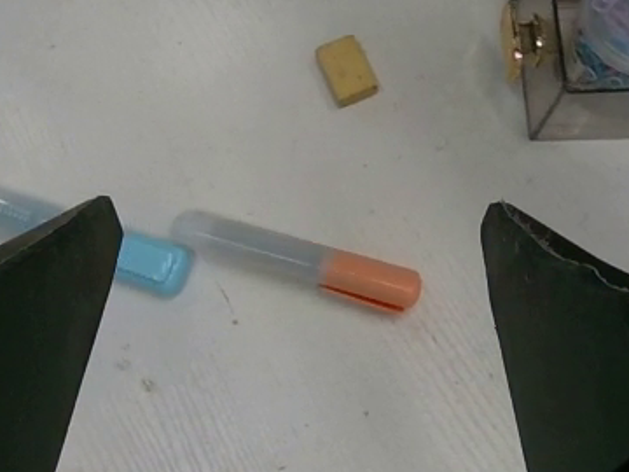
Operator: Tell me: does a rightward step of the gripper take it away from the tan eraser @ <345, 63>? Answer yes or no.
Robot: No
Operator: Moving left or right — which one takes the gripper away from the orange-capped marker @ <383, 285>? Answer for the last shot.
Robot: left
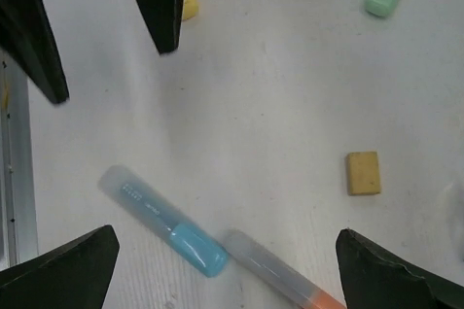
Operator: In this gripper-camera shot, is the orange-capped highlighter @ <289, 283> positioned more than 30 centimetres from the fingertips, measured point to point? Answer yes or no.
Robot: No
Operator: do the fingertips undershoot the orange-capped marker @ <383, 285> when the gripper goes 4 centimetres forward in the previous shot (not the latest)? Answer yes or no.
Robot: Yes
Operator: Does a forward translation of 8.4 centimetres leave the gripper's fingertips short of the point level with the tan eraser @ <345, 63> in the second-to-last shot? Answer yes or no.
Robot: Yes
